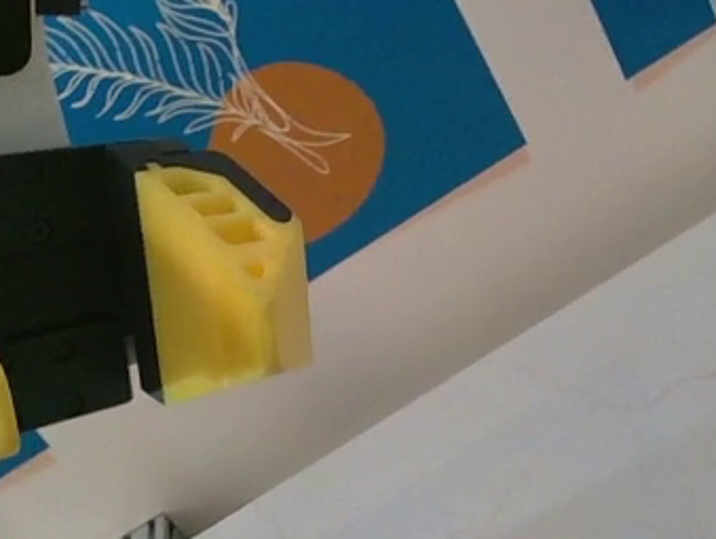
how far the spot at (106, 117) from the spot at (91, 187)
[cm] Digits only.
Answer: 53.5
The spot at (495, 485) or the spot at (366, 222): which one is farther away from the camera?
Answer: spot at (366, 222)
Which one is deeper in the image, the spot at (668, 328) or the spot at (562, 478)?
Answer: spot at (668, 328)
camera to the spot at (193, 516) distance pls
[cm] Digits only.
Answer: 81.9
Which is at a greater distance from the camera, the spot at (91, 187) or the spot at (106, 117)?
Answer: spot at (106, 117)
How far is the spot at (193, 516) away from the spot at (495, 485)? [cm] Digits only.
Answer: 35.4
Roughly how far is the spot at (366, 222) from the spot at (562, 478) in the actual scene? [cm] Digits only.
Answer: 30.5
